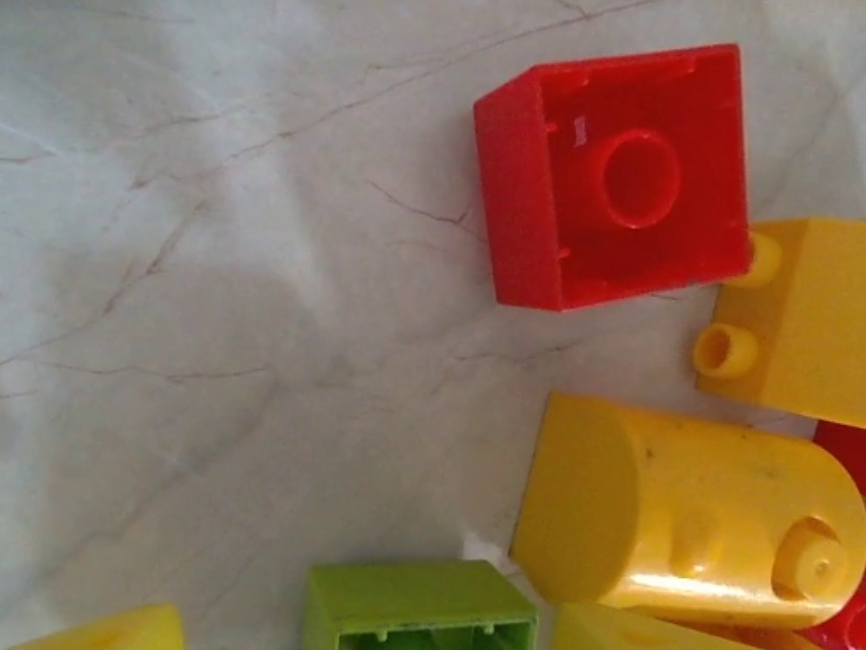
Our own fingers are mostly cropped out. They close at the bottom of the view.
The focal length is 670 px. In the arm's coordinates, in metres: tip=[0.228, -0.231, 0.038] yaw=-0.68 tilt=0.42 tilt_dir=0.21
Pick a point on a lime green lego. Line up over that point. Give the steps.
Lime green lego: pixel (418, 649)
Spot straight below the gripper: (362, 630)
Error right in the picture: about 0.009 m
Error up in the picture: about -0.005 m
Picture right, in the arm's axes = (cos(yaw), sin(yaw)) = (cos(-0.68), sin(-0.68)) = (0.778, -0.629)
Picture up, in the arm's axes = (-sin(yaw), cos(yaw)) = (0.629, 0.778)
Move = error right * picture right + error up * picture up = 0.009 * (0.778, -0.629) + (-0.005) * (0.629, 0.778) = (0.004, -0.010) m
New position = tip + move = (0.228, -0.231) + (0.004, -0.010) = (0.232, -0.241) m
Length of the move = sqrt(0.004^2 + (-0.010)^2) = 0.011 m
Lined up before the move (within 0.02 m)? 0.011 < 0.02, so yes
